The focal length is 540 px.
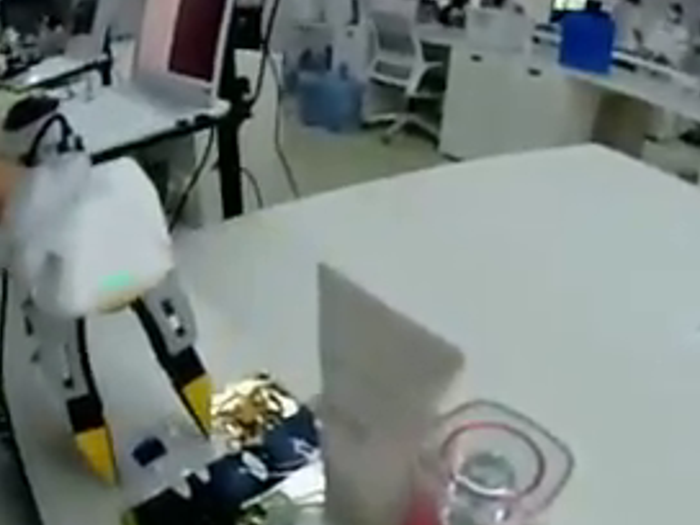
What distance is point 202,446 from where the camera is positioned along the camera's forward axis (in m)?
0.34

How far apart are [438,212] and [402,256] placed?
13.6 centimetres

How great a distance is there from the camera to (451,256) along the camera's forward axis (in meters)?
0.58

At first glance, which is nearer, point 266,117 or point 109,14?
point 109,14

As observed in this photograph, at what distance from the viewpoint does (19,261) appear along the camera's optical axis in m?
0.21

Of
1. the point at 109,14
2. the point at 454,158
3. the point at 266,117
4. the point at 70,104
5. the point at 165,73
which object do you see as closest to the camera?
the point at 165,73

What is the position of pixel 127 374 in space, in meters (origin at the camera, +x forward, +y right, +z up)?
(0.404, -0.181, -0.081)

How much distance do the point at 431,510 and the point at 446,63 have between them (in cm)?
335.3

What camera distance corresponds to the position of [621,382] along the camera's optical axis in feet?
1.31

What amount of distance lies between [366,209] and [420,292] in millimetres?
199

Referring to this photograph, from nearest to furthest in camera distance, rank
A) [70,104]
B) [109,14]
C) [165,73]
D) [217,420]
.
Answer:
[217,420] < [165,73] < [70,104] < [109,14]

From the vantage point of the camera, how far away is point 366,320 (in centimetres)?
15.8

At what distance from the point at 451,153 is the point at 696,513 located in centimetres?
298.9

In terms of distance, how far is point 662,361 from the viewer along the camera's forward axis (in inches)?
16.74

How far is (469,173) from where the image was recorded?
0.83m

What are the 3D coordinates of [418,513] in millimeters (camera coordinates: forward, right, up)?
(149, 20, -75)

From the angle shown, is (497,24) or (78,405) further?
(497,24)

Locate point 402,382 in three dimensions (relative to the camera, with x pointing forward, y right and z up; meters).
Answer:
(0.150, 0.015, -0.034)

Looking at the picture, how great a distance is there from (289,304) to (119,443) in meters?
0.20

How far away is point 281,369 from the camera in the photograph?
16.17 inches

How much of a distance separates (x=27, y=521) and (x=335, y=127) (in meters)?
3.43

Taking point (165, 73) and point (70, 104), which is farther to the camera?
point (70, 104)

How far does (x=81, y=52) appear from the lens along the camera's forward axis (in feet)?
4.39
